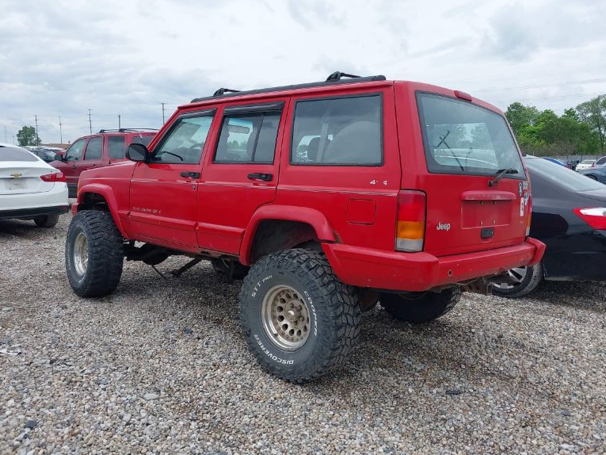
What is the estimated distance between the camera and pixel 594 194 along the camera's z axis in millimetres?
4925

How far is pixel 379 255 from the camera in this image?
9.32 ft

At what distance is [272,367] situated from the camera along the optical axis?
3.36 metres

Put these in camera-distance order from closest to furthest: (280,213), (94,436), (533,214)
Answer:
(94,436), (280,213), (533,214)

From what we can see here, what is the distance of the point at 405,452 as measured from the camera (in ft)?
8.63

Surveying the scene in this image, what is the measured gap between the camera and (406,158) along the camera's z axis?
9.31ft

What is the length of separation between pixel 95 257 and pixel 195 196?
1405mm

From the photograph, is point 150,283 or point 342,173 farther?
point 150,283

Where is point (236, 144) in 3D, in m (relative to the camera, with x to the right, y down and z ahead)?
(-0.51, -0.63, 3.88)

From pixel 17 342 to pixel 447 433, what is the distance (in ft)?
10.4

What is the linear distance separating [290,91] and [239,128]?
55cm

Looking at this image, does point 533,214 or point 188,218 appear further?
point 533,214

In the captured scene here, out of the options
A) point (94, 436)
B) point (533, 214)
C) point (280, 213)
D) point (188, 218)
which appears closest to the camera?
point (94, 436)

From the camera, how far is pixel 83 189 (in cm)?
524

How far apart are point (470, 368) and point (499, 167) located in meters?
1.45

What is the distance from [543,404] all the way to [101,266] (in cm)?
384

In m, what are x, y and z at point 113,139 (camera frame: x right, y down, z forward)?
(-4.02, -1.88, 10.85)

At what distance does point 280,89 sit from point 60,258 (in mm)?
4651

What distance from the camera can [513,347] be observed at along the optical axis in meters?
3.98

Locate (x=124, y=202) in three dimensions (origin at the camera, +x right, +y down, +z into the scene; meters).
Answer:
(-1.68, -0.24, 4.80)

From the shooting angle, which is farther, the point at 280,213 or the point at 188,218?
the point at 188,218

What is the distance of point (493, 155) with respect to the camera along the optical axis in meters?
3.55

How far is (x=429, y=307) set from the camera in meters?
4.20
